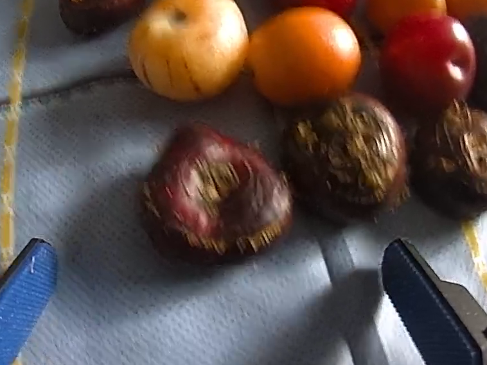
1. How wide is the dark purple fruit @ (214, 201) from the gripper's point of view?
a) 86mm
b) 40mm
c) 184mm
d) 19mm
b)
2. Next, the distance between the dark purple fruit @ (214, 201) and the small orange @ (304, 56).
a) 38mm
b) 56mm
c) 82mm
b)
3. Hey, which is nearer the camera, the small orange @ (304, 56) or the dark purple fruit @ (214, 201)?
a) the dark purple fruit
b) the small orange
a)
